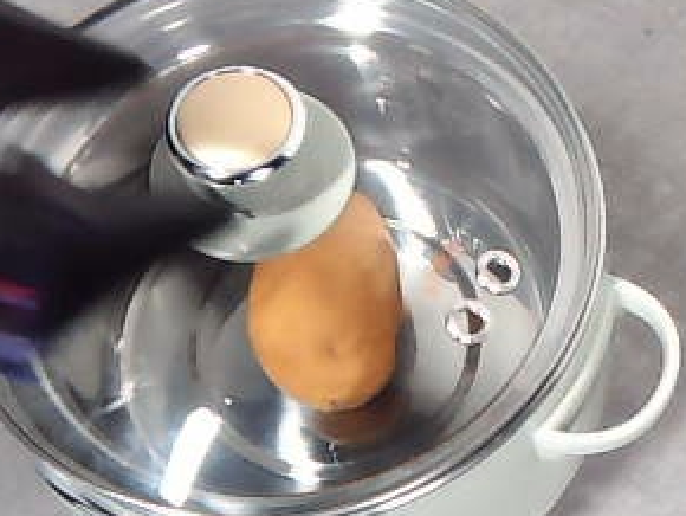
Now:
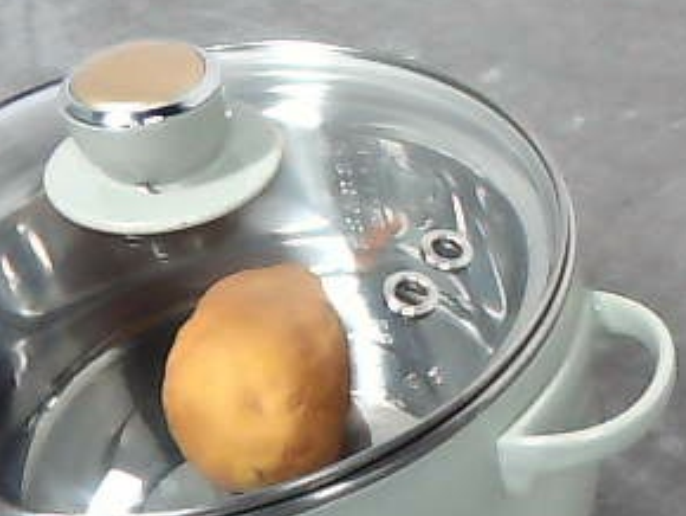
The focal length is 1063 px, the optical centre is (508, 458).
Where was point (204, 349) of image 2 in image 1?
[285, 298]
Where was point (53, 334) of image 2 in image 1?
hidden
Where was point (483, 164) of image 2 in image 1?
[524, 124]
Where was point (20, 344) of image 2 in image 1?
hidden
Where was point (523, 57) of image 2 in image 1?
out of view
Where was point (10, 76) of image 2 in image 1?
out of view
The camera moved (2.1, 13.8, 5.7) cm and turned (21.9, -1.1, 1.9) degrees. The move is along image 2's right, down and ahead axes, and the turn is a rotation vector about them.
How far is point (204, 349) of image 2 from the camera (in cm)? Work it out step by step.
Match in image 1: (285, 298)
Lens distortion: small
Corrected for the turn = (285, 298) rotated by (-21.9, 1.1, -1.9) degrees = (304, 717)
Parallax in y = 717 - 349 = 368 px
Pixels from centre = 717 - 458 = 259 px
Depth = (focal length × move down - pixels from centre × move ahead) / parallax = (1063 × 13.8 - 259 × 5.7) / 368 = (14669.4 - 1476.3) / 368 = 13193.1 / 368 = 35.9 cm
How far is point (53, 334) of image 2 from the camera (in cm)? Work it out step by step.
Match in image 1: hidden, so can't triangulate
Depth by eye ≈ 40.9 cm
